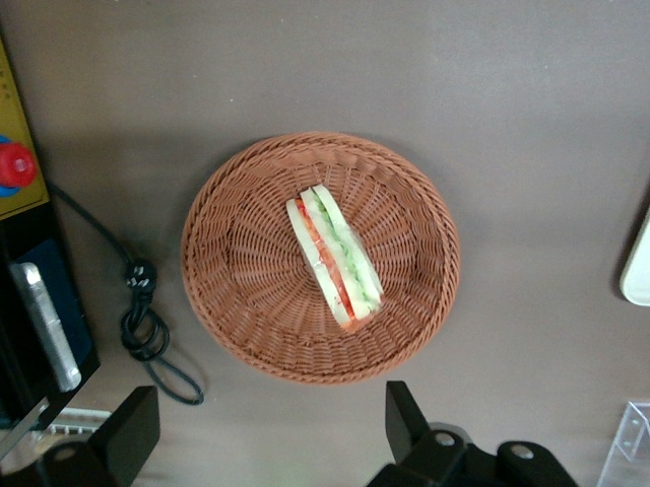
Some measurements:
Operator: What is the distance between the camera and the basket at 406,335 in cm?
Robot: 45.7
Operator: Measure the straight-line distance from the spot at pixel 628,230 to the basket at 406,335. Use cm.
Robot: 27.8
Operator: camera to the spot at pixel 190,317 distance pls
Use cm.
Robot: 50.8
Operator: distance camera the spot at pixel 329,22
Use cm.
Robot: 37.5
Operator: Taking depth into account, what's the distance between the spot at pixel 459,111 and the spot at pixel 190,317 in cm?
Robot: 40.2
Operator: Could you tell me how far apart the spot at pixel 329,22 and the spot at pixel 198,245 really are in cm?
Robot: 25.7
